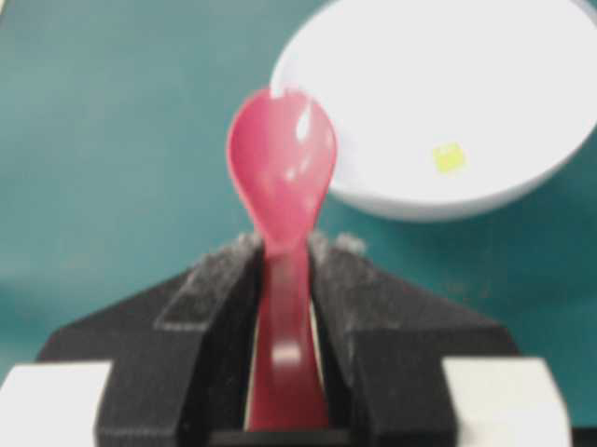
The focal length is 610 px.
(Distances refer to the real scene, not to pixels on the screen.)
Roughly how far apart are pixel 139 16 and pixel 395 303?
466 mm

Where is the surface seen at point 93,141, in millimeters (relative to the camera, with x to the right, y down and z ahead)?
(-138, -63, 416)

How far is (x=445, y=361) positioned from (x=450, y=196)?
242mm

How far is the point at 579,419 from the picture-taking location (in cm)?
24.1

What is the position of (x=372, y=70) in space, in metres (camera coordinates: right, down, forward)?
(0.046, -0.096, 0.359)

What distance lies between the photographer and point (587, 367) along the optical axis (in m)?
0.253

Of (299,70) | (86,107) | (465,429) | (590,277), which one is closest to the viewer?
(465,429)

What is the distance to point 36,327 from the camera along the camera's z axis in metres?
0.333

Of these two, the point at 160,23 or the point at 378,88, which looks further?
the point at 160,23

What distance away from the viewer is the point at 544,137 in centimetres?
29.3

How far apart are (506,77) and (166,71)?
0.787 ft

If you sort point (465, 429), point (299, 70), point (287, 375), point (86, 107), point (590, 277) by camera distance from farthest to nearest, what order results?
point (86, 107)
point (299, 70)
point (590, 277)
point (287, 375)
point (465, 429)

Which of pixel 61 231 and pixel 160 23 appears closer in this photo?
pixel 61 231

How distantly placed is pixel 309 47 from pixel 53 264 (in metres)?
0.195

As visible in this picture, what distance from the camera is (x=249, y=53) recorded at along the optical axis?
0.434 metres

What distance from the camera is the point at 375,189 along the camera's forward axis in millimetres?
320

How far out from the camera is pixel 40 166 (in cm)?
41.3

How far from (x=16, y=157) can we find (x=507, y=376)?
0.420 meters

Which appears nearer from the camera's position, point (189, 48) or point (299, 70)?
point (299, 70)

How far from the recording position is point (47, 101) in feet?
1.498

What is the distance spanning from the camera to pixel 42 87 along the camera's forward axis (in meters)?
0.470

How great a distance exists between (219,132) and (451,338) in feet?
1.067

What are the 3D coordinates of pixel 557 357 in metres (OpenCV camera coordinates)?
(0.112, 0.053, 0.258)
